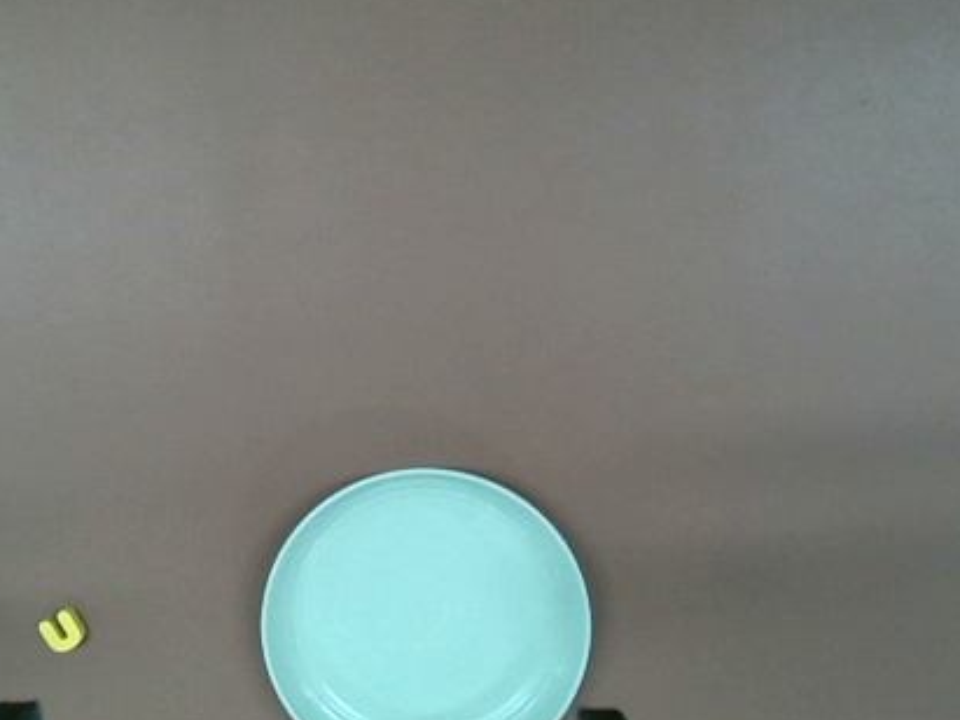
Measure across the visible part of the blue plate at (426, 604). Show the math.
Actual size: about 19.7 cm
Edges: (262, 626), (589, 626)
Size in the image = 589 - 262 = 327 px
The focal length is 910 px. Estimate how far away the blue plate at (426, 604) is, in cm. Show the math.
Depth = focal length * actual size / size in the image = 910 * 19.7 / 327 = 54.8 cm
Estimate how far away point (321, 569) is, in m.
0.562
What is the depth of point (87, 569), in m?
0.574
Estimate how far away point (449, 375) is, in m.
0.547
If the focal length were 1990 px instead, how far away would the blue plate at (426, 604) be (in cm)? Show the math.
Depth = focal length * actual size / size in the image = 1990 * 19.7 / 327 = 119.9 cm
